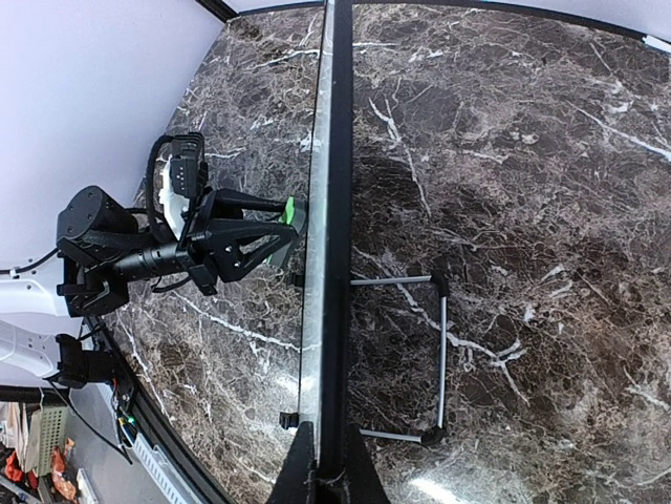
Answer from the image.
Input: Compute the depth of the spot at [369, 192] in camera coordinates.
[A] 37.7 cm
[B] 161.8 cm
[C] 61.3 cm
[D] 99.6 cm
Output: A
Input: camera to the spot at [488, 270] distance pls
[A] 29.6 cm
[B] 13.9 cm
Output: A
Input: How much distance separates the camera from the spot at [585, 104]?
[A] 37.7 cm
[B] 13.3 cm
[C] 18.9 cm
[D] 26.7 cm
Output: D
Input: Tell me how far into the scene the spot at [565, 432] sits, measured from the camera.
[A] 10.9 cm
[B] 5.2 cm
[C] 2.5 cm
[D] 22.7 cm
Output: D
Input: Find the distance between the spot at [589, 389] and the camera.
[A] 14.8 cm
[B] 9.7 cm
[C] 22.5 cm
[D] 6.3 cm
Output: C
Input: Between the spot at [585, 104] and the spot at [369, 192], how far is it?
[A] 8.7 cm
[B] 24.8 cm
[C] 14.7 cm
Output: B
